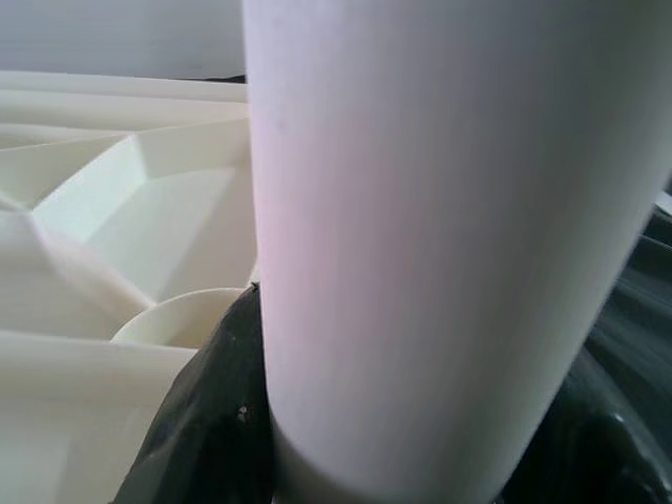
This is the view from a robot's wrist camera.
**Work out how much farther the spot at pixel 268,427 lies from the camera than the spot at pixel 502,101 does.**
21 millimetres.

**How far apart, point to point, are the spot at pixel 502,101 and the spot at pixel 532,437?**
46 millimetres.

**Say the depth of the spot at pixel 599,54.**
37 millimetres.

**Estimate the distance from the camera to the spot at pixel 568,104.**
39 millimetres.

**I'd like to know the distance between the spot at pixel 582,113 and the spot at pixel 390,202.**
20 millimetres.

